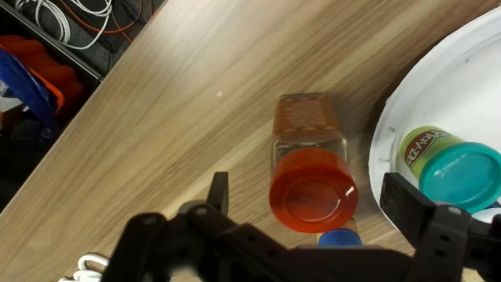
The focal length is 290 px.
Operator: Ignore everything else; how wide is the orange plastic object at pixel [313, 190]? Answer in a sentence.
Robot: Measured across, the orange plastic object at pixel [313, 190] comes to 4.1cm.
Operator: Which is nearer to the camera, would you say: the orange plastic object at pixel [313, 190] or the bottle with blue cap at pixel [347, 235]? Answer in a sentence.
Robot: Between the orange plastic object at pixel [313, 190] and the bottle with blue cap at pixel [347, 235], the one that comes first in depth is the orange plastic object.
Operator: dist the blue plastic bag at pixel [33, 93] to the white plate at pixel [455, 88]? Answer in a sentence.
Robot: The distance separating the blue plastic bag at pixel [33, 93] and the white plate at pixel [455, 88] is roughly 131.0cm.
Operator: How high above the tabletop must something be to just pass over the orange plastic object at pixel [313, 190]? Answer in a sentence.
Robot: The top of the orange plastic object at pixel [313, 190] is 10.7cm above the tabletop.
